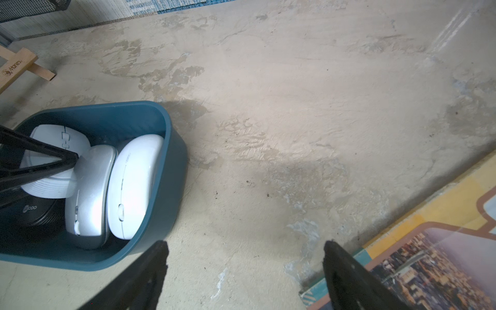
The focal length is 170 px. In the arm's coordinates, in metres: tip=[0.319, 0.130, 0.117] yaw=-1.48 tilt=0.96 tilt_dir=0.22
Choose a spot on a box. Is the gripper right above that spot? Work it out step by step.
Box: at (174, 187)
Going straight down, the gripper lands at: (263, 253)
Gap right in the image ≈ -0.099 m
Gap up in the image ≈ 0.062 m
Image right, in the arm's axes = (cos(yaw), sin(yaw)) = (cos(-1.48), sin(-1.48)) = (0.091, -0.996)
Image up, in the arm's axes = (-sin(yaw), cos(yaw)) = (0.996, 0.091)
Move = gap right × image right + gap up × image up = -0.099 × (0.091, -0.996) + 0.062 × (0.996, 0.091) = (0.053, 0.104) m
Target = tip + move = (0.319, 0.130) + (0.053, 0.104) = (0.372, 0.234) m
Length of the move = √(0.053² + 0.104²) = 0.117 m
Lined up (within 0.02 m)? 0.117 ≥ 0.02, so no
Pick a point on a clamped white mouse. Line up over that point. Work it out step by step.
Clamped white mouse: at (54, 187)
Going straight down, the gripper lands at: (263, 253)
Gap right in the image ≈ -0.246 m
Gap up in the image ≈ 0.063 m
Image right, in the arm's axes = (cos(yaw), sin(yaw)) = (cos(-1.48), sin(-1.48)) = (0.091, -0.996)
Image up, in the arm's axes = (-sin(yaw), cos(yaw)) = (0.996, 0.091)
Move = gap right × image right + gap up × image up = -0.246 × (0.091, -0.996) + 0.063 × (0.996, 0.091) = (0.040, 0.251) m
Target = tip + move = (0.319, 0.130) + (0.040, 0.251) = (0.359, 0.381) m
Length of the move = √(0.040² + 0.251²) = 0.254 m
Lined up before moving (within 0.02 m)? 0.254 ≥ 0.02, so no
